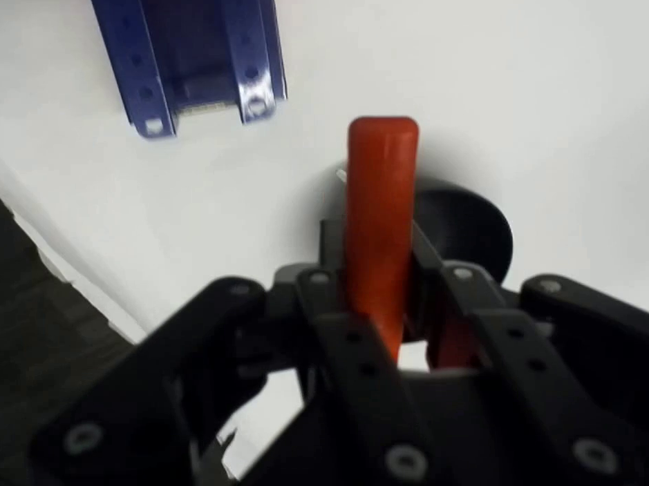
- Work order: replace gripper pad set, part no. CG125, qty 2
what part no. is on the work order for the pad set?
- The part number is CG125.
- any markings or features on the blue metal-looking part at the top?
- Yes, it has rows of holes along its two side strips.
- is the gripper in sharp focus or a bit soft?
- It's a bit soft, with slightly blurry edges.
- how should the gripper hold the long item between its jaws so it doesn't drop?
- Firm, steady grip around its middle.
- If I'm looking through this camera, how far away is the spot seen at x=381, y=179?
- ~13.1 cm
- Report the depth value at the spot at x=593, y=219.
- ~47.2 cm
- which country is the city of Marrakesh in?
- Marrakesh is in Morocco.
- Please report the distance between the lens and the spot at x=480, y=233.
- ~42.8 cm
